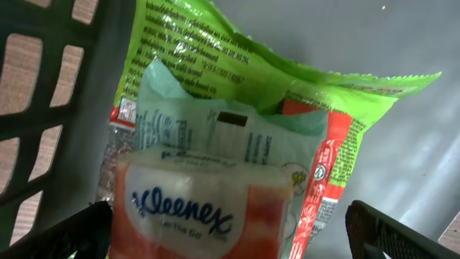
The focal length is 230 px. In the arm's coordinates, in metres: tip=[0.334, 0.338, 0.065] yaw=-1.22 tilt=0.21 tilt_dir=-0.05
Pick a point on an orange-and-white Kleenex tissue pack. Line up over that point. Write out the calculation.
Orange-and-white Kleenex tissue pack: at (201, 208)
Spot straight below the gripper: (222, 164)
Error right in the picture ≈ -0.009 m
Error up in the picture ≈ 0.018 m, after correcting for the viewing angle (in raw pixels, the point is below the landing spot)
Picture right, in the arm's axes = (cos(yaw), sin(yaw)) = (cos(-1.22), sin(-1.22)) = (0.344, -0.939)
Picture up, in the arm's axes = (-sin(yaw), cos(yaw)) = (0.939, 0.344)
Move = error right · picture right + error up · picture up = -0.009 · (0.344, -0.939) + 0.018 · (0.939, 0.344) = (0.014, 0.015) m
Target = tip + move = (0.334, 0.338) + (0.014, 0.015) = (0.348, 0.353) m
Length of the move = √(0.014² + 0.015²) = 0.021 m
Already lined up (within 0.02 m)? 0.021 ≥ 0.02, so no
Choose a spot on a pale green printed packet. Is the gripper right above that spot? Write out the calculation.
Pale green printed packet: at (208, 133)
Spot straight below the gripper: (222, 164)
Error right in the picture ≈ -0.008 m
Error up in the picture ≈ 0.035 m
Picture right, in the arm's axes = (cos(yaw), sin(yaw)) = (cos(-1.22), sin(-1.22)) = (0.344, -0.939)
Picture up, in the arm's axes = (-sin(yaw), cos(yaw)) = (0.939, 0.344)
Move = error right · picture right + error up · picture up = -0.008 · (0.344, -0.939) + 0.035 · (0.939, 0.344) = (0.030, 0.020) m
Target = tip + move = (0.334, 0.338) + (0.030, 0.020) = (0.364, 0.358) m
Length of the move = √(0.030² + 0.020²) = 0.036 m
Lined up (within 0.02 m)? 0.036 ≥ 0.02, so no
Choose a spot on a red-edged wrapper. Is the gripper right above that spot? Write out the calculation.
Red-edged wrapper: at (327, 179)
Spot straight below the gripper: (222, 164)
Error right in the picture ≈ 0.053 m
Error up in the picture ≈ 0.002 m
Picture right, in the arm's axes = (cos(yaw), sin(yaw)) = (cos(-1.22), sin(-1.22)) = (0.344, -0.939)
Picture up, in the arm's axes = (-sin(yaw), cos(yaw)) = (0.939, 0.344)
Move = error right · picture right + error up · picture up = 0.053 · (0.344, -0.939) + 0.002 · (0.939, 0.344) = (0.020, -0.049) m
Target = tip + move = (0.334, 0.338) + (0.020, -0.049) = (0.354, 0.289) m
Length of the move = √(0.020² + (-0.049)²) = 0.053 m
Lined up (within 0.02 m)? 0.053 ≥ 0.02, so no
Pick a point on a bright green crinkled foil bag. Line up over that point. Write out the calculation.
Bright green crinkled foil bag: at (215, 50)
Spot straight below the gripper: (222, 164)
Error right in the picture ≈ -0.004 m
Error up in the picture ≈ 0.064 m
Picture right, in the arm's axes = (cos(yaw), sin(yaw)) = (cos(-1.22), sin(-1.22)) = (0.344, -0.939)
Picture up, in the arm's axes = (-sin(yaw), cos(yaw)) = (0.939, 0.344)
Move = error right · picture right + error up · picture up = -0.004 · (0.344, -0.939) + 0.064 · (0.939, 0.344) = (0.059, 0.026) m
Target = tip + move = (0.334, 0.338) + (0.059, 0.026) = (0.393, 0.364) m
Length of the move = √(0.059² + 0.026²) = 0.064 m
Already lined up (within 0.02 m)? 0.064 ≥ 0.02, so no
